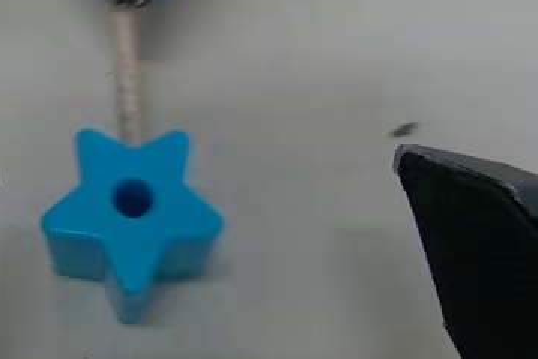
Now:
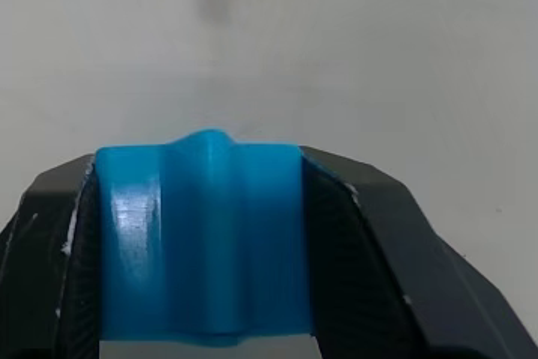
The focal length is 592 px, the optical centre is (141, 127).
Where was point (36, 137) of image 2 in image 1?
out of view
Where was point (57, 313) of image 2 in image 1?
on the gripper
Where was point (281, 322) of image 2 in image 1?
moved
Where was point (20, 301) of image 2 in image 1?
on the gripper
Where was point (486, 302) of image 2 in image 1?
on the gripper
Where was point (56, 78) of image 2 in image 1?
out of view
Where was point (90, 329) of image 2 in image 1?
on the gripper
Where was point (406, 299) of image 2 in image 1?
on the gripper
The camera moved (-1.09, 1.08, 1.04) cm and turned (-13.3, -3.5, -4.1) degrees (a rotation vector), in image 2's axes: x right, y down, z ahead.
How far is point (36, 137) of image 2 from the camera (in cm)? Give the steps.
Same point in image 1: out of view, so can't triangulate
Estimated depth ≈ 10.9 cm
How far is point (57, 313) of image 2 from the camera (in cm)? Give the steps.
Same point in image 1: it moves with the camera, so can't triangulate
Estimated depth ≈ 6.2 cm
